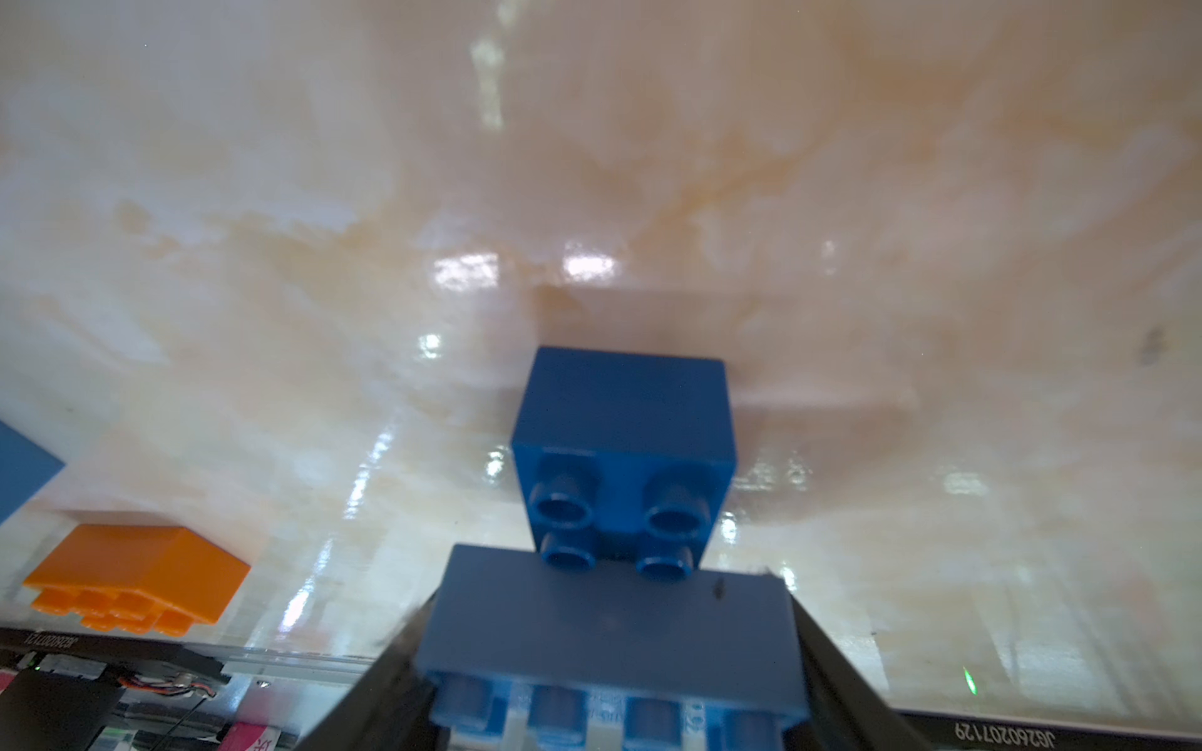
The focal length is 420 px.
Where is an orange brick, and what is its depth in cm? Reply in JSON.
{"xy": [139, 580], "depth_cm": 12.0}
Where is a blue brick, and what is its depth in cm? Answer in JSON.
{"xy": [657, 400], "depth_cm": 5.9}
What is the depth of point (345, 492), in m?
0.102
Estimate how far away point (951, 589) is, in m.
0.112
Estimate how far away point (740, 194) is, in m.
0.047
